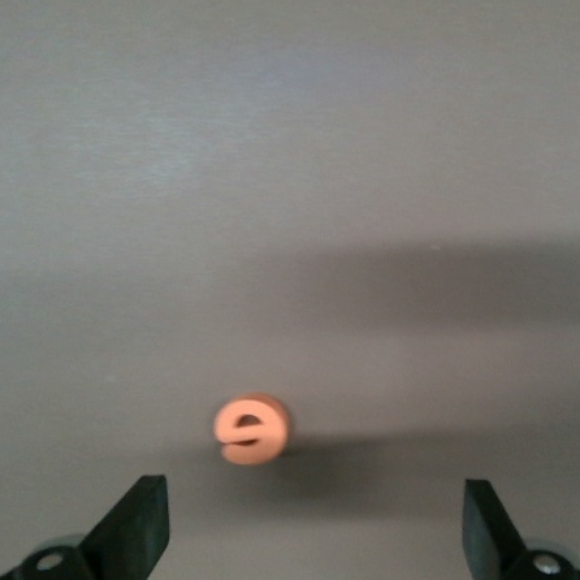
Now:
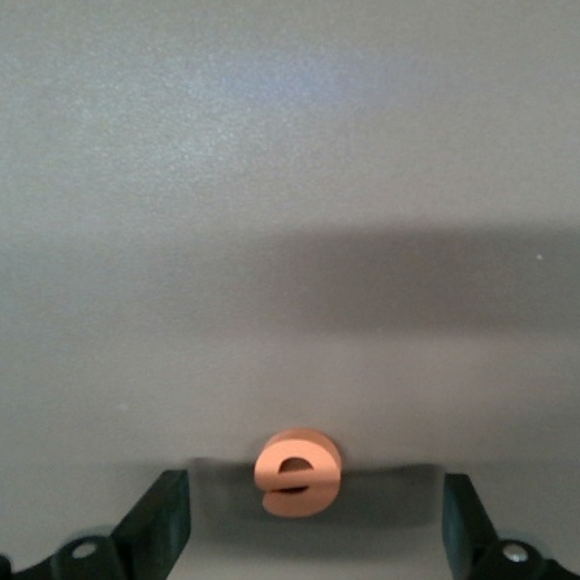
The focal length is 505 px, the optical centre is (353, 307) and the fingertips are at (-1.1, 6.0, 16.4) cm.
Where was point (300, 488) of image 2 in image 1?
[253, 441]
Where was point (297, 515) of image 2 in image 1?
[250, 463]
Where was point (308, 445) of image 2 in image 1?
[260, 405]
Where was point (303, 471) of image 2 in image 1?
[255, 426]
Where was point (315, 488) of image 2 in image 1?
[265, 440]
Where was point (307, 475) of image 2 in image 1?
[258, 430]
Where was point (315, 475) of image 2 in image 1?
[265, 430]
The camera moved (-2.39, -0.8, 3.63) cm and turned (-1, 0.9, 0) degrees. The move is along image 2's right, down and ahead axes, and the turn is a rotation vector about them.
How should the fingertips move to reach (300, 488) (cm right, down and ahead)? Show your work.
Same point in image 1: (253, 441)
Lens distortion: small
With the camera's turn undone = (253, 441) rotated by (1, -0.9, 0) degrees = (245, 432)
Shift in y = 432 - 488 = -56 px
Pixels from centre = 432 - 307 = 125 px
Depth = (focal length × move down - pixels from centre × move ahead) / shift = (505 × (-0.8) - 125 × 3.63) / (-56) = (-404 - 453.75) / (-56) = -857.75 / (-56) = 15.3 cm
Right of the camera = (x - centre x) × depth / focal length = (300 - 353) × 15.3 / 505 = -1.6 cm
Down from the camera = (y - centre y) × depth / focal length = (488 - 307) × 15.3 / 505 = 5.5 cm
Offset = (right, down, depth) - fingertips = (-1.6, 5.5, 15.3) - (-1.1, 6.0, 16.4) = (-0.5, -0.5, -1.1) cm
Would closing now pinch that exact spot? yes
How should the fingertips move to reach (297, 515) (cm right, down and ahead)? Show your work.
Same point in image 1: (250, 463)
Lens distortion: small
With the camera's turn undone = (250, 463) rotated by (1, -0.9, 0) degrees = (242, 454)
Shift in y = 454 - 515 = -61 px
Pixels from centre = 454 - 307 = 147 px
Depth = (focal length × move down - pixels from centre × move ahead) / shift = (505 × (-0.8) - 147 × 3.63) / (-61) = (-404 - 533.61) / (-61) = -937.61 / (-61) = 15.4 cm
Right of the camera = (x - centre x) × depth / focal length = (297 - 353) × 15.4 / 505 = -1.7 cm
Down from the camera = (y - centre y) × depth / focal length = (515 - 307) × 15.4 / 505 = 6.3 cm
Offset = (right, down, depth) - fingertips = (-1.7, 6.3, 15.4) - (-1.1, 6.0, 16.4) = (-0.6, 0.3, -1.0) cm
Would closing now pinch that exact spot? yes
